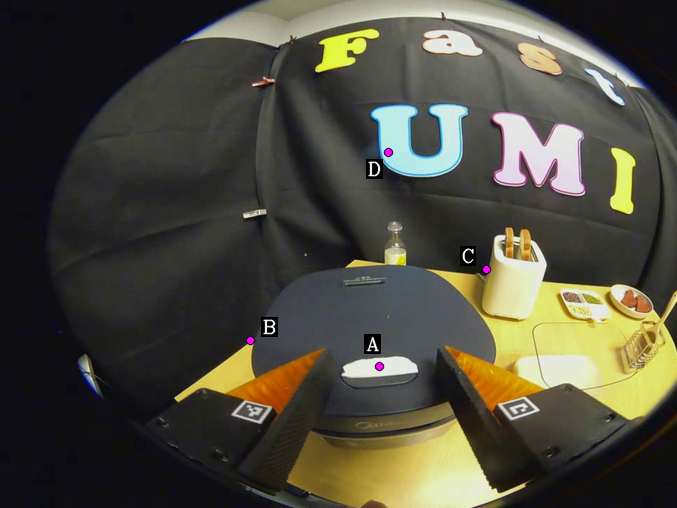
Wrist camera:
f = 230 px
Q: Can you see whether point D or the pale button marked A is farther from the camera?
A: point D
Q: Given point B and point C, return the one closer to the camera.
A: point C
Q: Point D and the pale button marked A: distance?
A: 72.1 centimeters
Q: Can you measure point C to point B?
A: 97.7 centimeters
